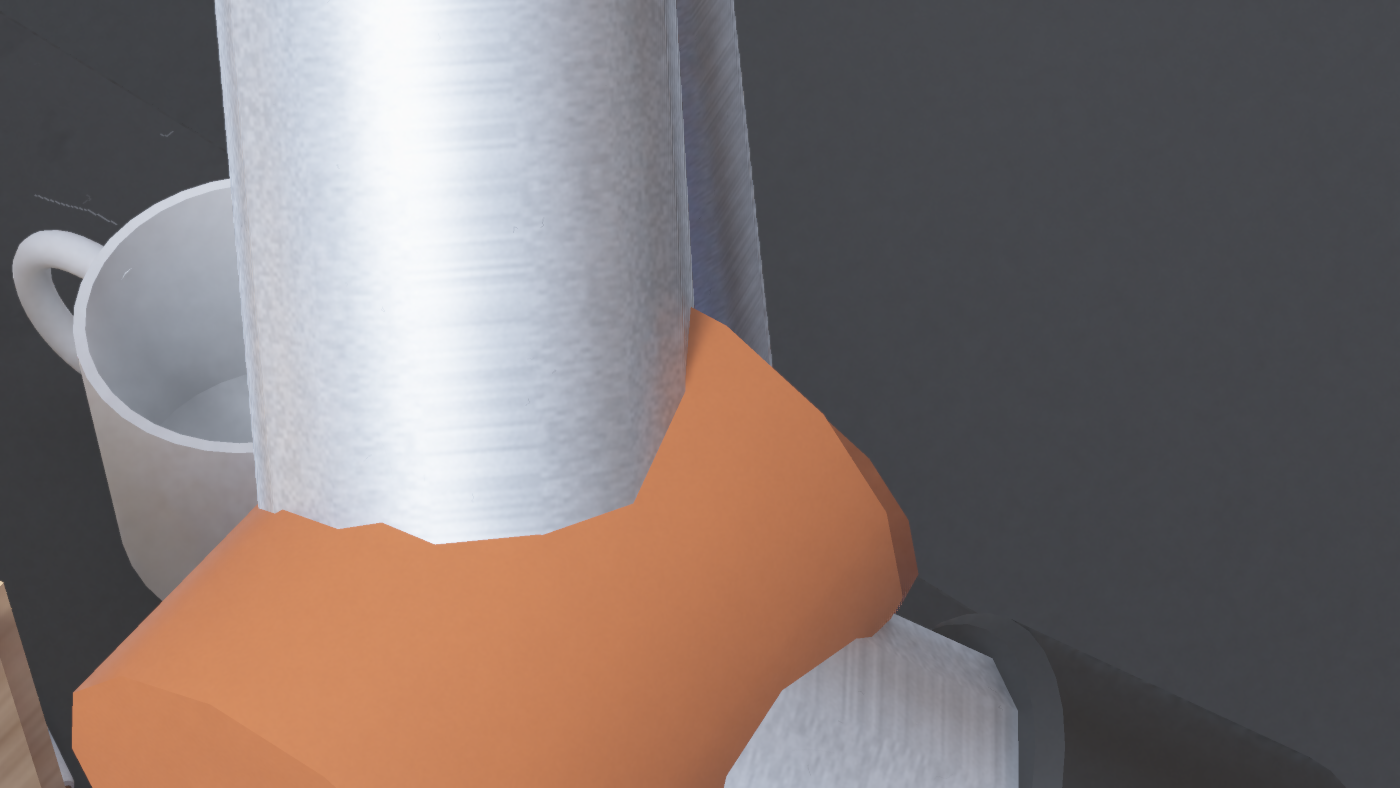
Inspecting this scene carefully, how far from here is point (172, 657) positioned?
0.373 m

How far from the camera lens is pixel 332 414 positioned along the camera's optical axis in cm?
37.9

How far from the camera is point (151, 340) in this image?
773 millimetres

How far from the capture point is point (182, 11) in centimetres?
181.6

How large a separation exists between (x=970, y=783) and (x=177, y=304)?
1.348 ft

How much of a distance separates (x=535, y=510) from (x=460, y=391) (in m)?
0.018

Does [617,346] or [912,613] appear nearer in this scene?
[617,346]

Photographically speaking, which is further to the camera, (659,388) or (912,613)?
(912,613)

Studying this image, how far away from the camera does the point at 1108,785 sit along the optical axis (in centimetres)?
41.7

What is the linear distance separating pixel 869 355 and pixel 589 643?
4.214ft

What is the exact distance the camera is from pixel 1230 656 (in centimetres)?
153.2

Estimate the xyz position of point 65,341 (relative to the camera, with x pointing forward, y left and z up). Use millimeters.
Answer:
(784, 171, 14)

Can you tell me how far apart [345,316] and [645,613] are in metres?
0.055

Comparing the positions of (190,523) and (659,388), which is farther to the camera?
(190,523)

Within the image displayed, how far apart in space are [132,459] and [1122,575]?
36.45 inches

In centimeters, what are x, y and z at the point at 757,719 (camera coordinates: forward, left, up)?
(39.6, -0.8, -4.4)

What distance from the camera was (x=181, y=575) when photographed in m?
0.748

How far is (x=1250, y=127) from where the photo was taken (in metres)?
1.769

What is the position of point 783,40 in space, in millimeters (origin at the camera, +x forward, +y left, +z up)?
(1809, -52, 220)

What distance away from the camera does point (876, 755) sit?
40.5 centimetres

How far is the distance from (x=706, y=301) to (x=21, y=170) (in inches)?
14.89
